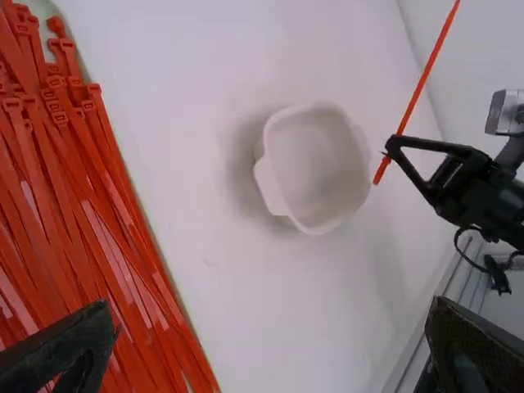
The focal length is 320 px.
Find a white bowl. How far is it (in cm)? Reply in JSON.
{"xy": [312, 151], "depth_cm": 43.8}
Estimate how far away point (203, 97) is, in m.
0.33
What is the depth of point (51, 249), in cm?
20.6
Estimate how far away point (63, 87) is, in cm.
22.5
